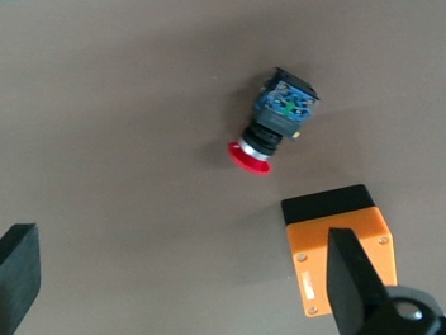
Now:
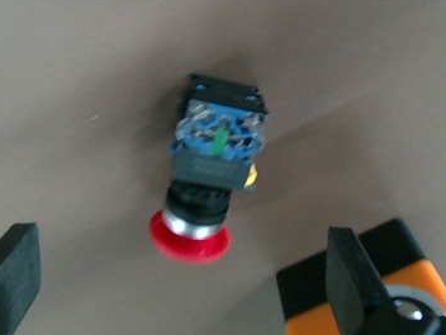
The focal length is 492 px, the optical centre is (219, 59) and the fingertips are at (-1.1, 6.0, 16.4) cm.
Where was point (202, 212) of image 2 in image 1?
[264, 145]
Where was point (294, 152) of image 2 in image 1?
[318, 128]
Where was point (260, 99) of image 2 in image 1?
[313, 91]
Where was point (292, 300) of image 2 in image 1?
[291, 214]
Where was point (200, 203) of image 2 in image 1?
[266, 140]
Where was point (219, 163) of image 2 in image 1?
[284, 120]
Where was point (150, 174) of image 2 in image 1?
[232, 118]
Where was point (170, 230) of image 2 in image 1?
[242, 150]
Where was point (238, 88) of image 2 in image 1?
[302, 82]
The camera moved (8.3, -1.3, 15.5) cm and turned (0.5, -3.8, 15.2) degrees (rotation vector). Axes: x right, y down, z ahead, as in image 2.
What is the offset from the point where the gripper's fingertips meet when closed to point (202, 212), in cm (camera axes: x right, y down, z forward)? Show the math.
Match in image 1: (264, 145)
Lens distortion: small
Corrected for the turn = (264, 145) rotated by (-0.5, 3.8, -15.2) degrees = (319, 131)
Shift in x = 319 - 202 = 117 px
Pixels from centre = 319 - 219 = 100 px
Depth = (focal length * move right - pixels from centre * move ahead) / shift = (492 * 8.3 - 100 * 15.5) / 117 = (4083.6 - 1550) / 117 = 2533.6 / 117 = 21.7 cm
Right of the camera = (x - centre x) * depth / focal length = (202 - 219) * 21.7 / 492 = -0.7 cm
Down from the camera = (y - centre y) * depth / focal length = (212 - 59) * 21.7 / 492 = 6.7 cm
Offset = (right, down, depth) - fingertips = (-0.7, 6.7, 21.7) - (-1.1, 6.0, 16.4) = (0.4, 0.7, 5.3) cm
Would the fingertips close on that exact spot? no
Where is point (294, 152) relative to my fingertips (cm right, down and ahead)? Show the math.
Match in image 1: (318, 128)
Lens distortion: small
Corrected for the turn = (318, 128) rotated by (-0.5, 3.8, -15.2) degrees = (368, 100)
Shift in x = 368 - 294 = 74 px
Pixels from centre = 368 - 219 = 149 px
Depth = (focal length * move right - pixels from centre * move ahead) / shift = (492 * 8.3 - 149 * 15.5) / 74 = (4083.6 - 2309.5) / 74 = 1774.1 / 74 = 24.0 cm
Right of the camera = (x - centre x) * depth / focal length = (294 - 219) * 24.0 / 492 = 3.7 cm
Down from the camera = (y - centre y) * depth / focal length = (152 - 59) * 24.0 / 492 = 4.5 cm
Offset = (right, down, depth) - fingertips = (3.7, 4.5, 24.0) - (-1.1, 6.0, 16.4) = (4.8, -1.5, 7.6) cm
Would the fingertips close on that exact spot? no
